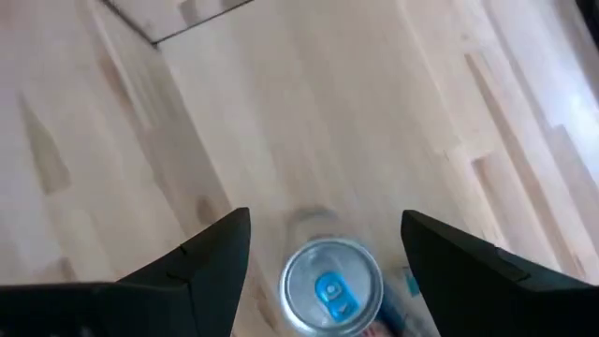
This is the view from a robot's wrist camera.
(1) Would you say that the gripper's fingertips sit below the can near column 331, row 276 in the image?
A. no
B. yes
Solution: A
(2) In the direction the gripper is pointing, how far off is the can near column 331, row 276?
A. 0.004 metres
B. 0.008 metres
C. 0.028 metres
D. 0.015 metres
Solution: C
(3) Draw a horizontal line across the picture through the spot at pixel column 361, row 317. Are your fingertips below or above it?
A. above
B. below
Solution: A
